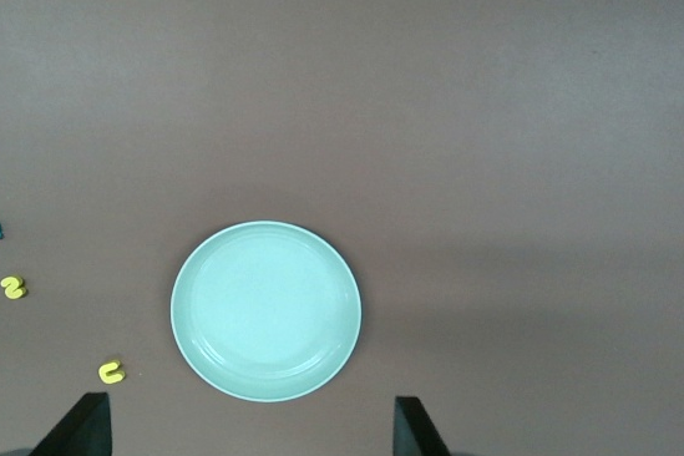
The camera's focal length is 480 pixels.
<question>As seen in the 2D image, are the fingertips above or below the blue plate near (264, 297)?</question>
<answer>The fingertips appear below the blue plate near (264, 297) in the 2D image.</answer>
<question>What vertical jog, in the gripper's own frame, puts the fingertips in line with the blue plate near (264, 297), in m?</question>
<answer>It's 0.052 m down in the gripper's frame.</answer>
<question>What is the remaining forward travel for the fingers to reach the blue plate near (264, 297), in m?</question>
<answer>I'd say 0.352 m.</answer>
